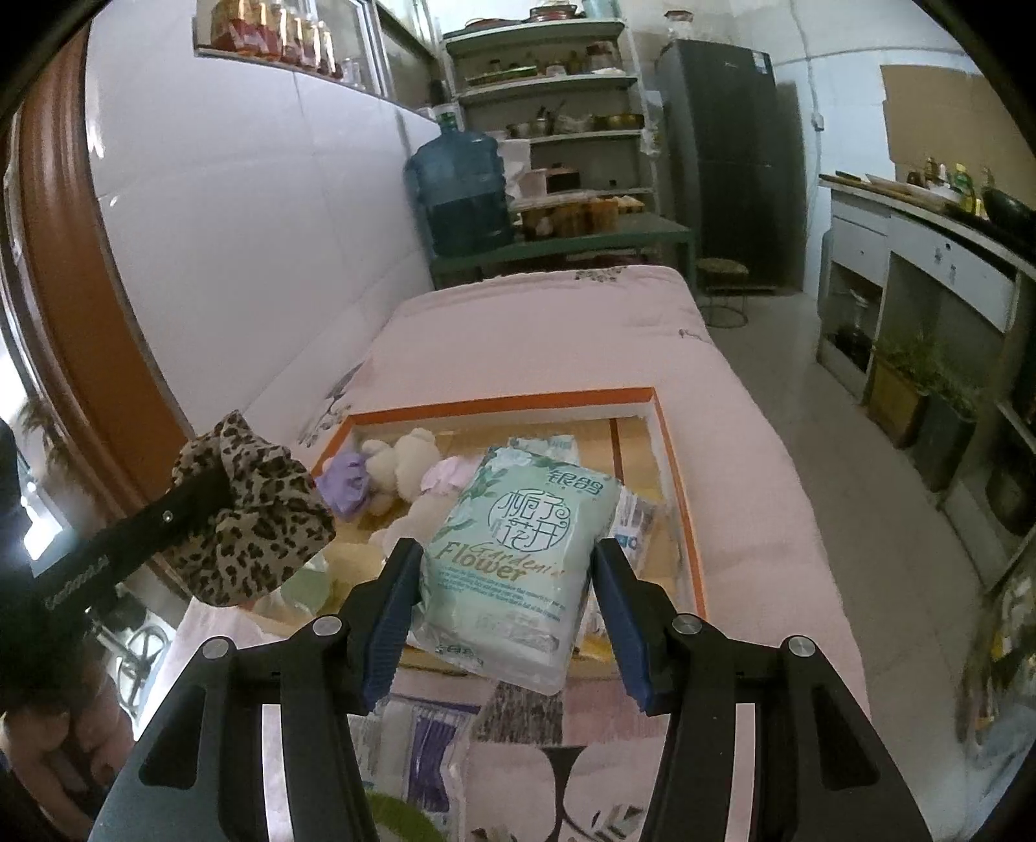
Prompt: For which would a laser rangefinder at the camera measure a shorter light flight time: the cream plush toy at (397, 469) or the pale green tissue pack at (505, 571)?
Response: the pale green tissue pack

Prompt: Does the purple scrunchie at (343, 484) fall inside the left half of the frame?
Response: yes

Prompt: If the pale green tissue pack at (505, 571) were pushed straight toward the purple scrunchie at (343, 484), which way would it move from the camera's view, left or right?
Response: left

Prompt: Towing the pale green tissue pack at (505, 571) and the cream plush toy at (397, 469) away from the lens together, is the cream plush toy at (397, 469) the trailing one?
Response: no

